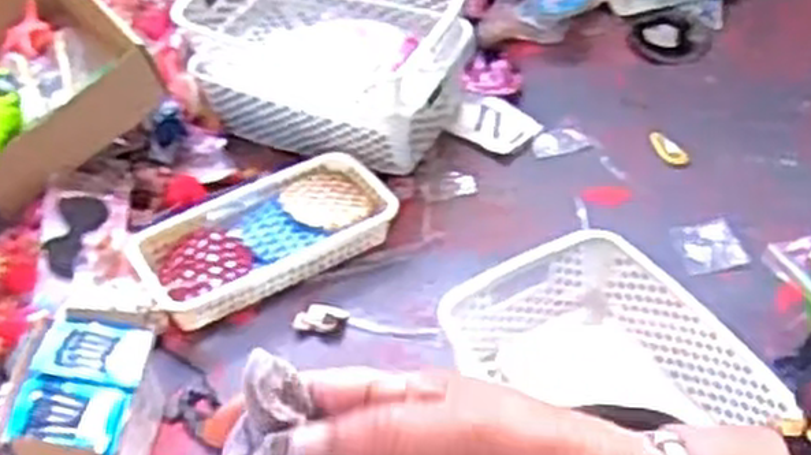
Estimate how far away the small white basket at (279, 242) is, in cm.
110.2
